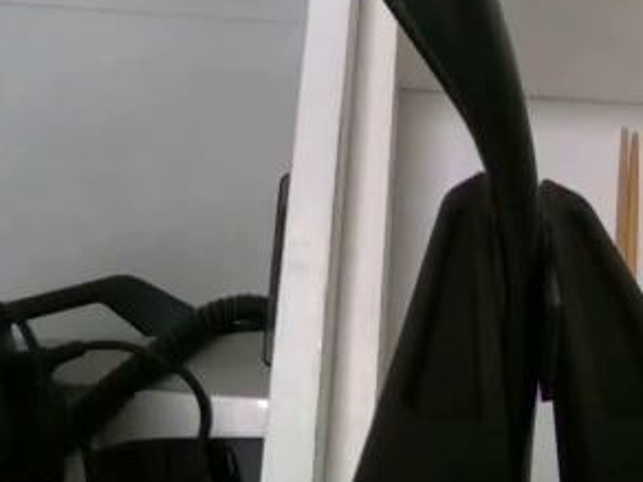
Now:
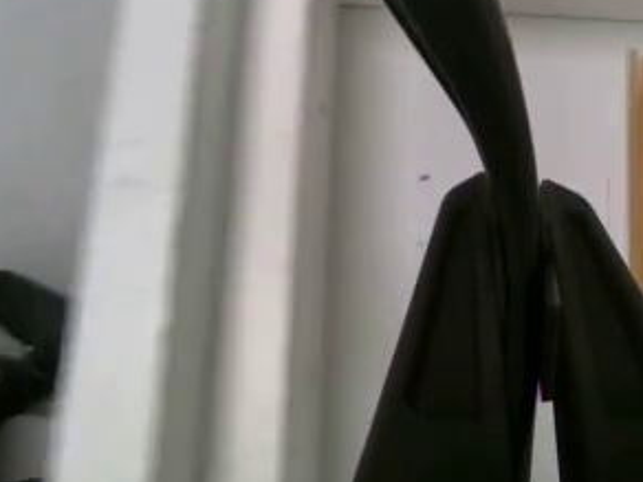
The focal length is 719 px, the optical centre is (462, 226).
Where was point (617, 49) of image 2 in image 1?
[614, 127]
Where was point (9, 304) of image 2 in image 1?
[131, 303]
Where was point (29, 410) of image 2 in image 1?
[154, 386]
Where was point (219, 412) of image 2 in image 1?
[342, 393]
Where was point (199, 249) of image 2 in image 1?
[333, 298]
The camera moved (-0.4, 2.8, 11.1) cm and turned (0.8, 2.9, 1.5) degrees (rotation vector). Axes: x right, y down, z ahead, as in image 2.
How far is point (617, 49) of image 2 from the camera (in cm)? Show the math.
In image 1: (614, 127)
Lens distortion: small
Corrected for the turn = (614, 127) rotated by (-0.8, -2.9, -1.5) degrees = (574, 135)
Disparity in y = 135 - 49 = 86 px
Pixels from centre = 135 - 226 = -91 px
Depth = (focal length · move down - pixels from centre · move ahead) / disparity = (719 · 2.8 - (-91) · 11.1) / 86 = (2013.2 - (-1010.1)) / 86 = 3023.3 / 86 = 35.2 cm
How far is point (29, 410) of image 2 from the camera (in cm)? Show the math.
In image 1: (154, 386)
Lens distortion: small
Corrected for the turn = (154, 386) rotated by (-0.8, -2.9, -1.5) degrees = (113, 409)
Disparity in x = 113 - 29 = 84 px
Pixels from centre = 113 - 462 = -349 px
Depth = (focal length · move right - pixels from centre · move ahead) / disparity = (719 · (-0.4) - (-349) · 11.1) / 84 = (-287.6 - (-3873.9)) / 84 = 3586.3 / 84 = 42.7 cm
